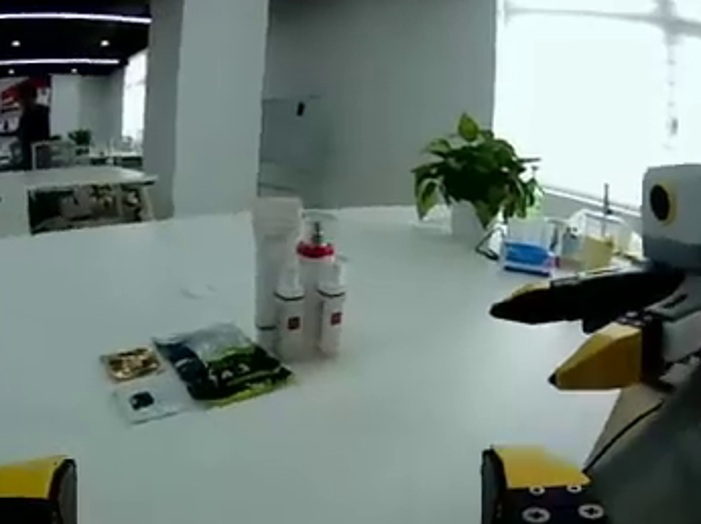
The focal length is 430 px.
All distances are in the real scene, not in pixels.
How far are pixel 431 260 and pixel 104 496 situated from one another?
886 millimetres

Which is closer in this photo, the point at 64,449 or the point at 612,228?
the point at 64,449

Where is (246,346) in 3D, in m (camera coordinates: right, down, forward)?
(-0.122, 0.101, 0.494)

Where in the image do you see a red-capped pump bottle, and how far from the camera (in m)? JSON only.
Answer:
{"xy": [315, 277], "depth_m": 0.490}

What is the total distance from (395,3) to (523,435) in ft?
10.545

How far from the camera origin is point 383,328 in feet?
2.005

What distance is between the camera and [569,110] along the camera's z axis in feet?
7.303

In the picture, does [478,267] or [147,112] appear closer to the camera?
[478,267]

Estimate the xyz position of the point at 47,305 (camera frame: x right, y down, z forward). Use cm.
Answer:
(-43.8, 6.5, 51.2)

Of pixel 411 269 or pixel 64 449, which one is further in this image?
pixel 411 269

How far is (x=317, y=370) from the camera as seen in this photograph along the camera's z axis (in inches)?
18.56

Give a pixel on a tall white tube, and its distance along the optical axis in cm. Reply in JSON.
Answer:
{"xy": [279, 256], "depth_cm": 47.5}

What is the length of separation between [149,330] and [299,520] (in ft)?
1.118

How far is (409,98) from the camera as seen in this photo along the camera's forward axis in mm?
2884

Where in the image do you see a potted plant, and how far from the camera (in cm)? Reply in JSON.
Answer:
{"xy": [476, 179], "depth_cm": 118.0}

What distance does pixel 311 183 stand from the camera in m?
3.542

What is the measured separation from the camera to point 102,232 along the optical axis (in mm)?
953

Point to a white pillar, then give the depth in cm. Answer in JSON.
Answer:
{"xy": [204, 74], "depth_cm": 257.6}

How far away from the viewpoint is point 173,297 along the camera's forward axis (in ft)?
2.020

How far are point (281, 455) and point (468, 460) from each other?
0.544 ft

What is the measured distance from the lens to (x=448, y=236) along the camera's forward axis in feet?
4.436

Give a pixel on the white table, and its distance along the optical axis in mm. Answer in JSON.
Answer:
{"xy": [212, 500], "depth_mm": 263}
